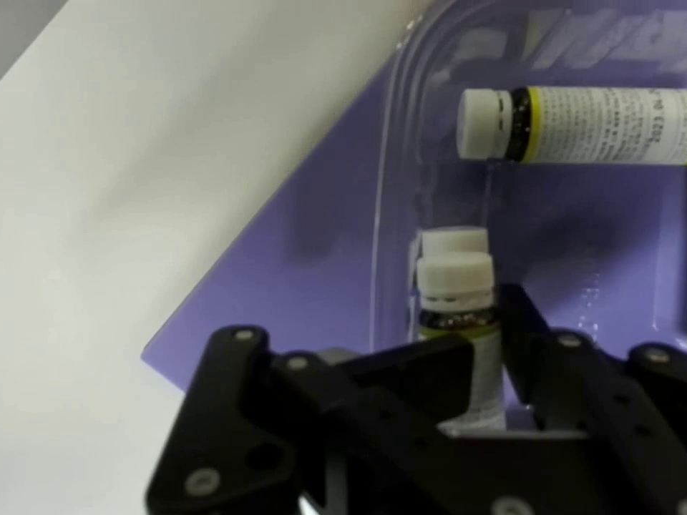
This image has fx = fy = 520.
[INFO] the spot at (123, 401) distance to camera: 20.2 cm
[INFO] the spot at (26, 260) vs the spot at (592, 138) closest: the spot at (592, 138)
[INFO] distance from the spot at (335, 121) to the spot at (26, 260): 12.1 cm
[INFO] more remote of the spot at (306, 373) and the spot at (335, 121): the spot at (335, 121)
